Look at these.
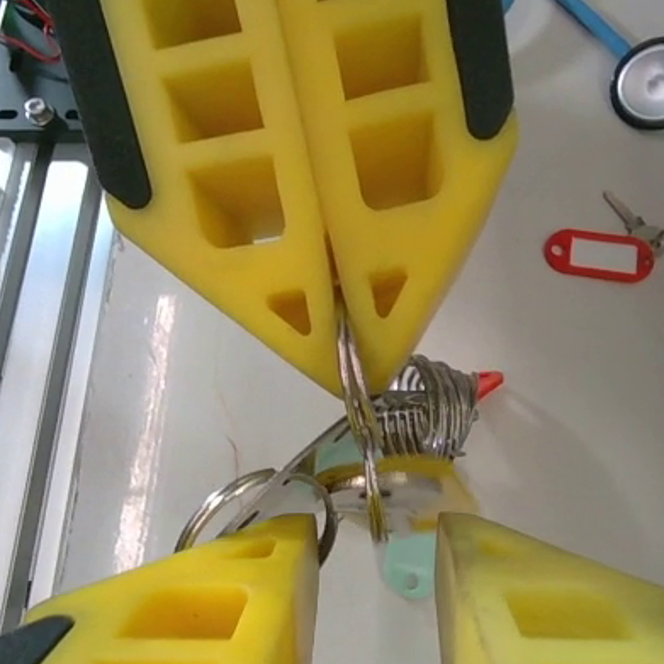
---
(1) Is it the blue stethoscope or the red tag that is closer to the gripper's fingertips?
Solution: red tag
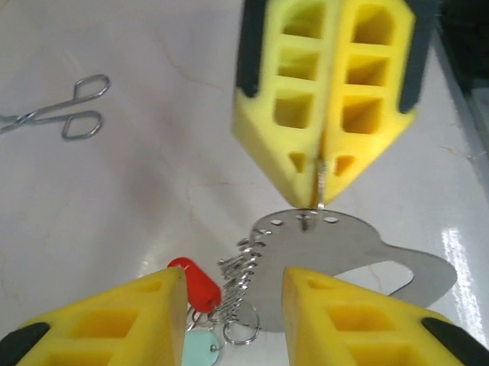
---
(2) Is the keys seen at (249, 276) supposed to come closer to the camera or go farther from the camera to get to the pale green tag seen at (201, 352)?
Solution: farther
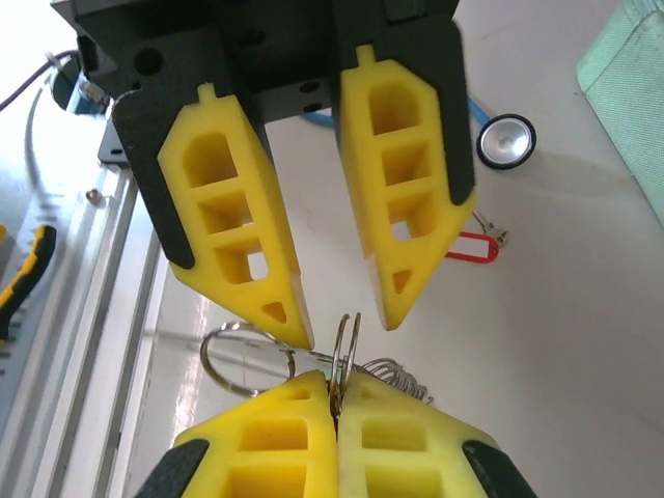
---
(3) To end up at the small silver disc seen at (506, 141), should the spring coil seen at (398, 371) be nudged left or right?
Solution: right
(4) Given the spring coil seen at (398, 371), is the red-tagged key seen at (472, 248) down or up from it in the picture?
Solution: up
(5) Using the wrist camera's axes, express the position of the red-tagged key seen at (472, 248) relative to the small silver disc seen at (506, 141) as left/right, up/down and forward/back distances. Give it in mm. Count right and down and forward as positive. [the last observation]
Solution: [-36, 88, -23]
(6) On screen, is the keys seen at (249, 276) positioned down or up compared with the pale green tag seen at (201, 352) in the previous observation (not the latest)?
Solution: up
